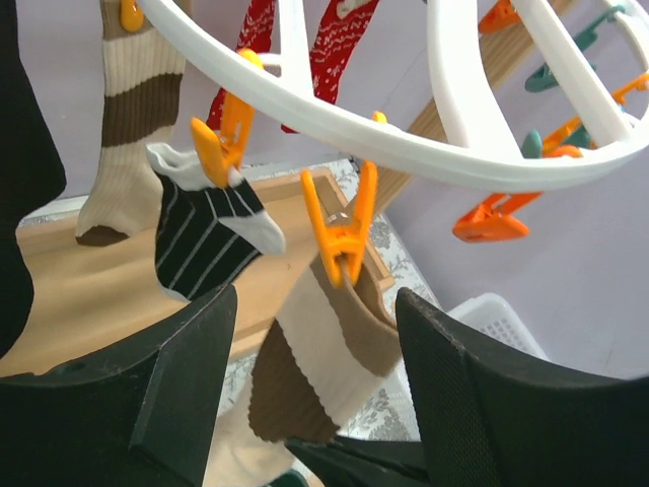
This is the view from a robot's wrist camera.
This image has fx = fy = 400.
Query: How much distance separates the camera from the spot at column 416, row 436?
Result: Somewhere near 58.1 cm.
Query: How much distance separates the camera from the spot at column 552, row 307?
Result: Somewhere near 59.0 cm.
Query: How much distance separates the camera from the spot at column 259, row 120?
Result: Somewhere near 64.9 cm.
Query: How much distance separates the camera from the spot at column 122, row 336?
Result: Somewhere near 49.1 cm.
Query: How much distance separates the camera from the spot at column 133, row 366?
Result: Somewhere near 7.4 cm.
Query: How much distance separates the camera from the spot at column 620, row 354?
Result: Somewhere near 53.0 cm.
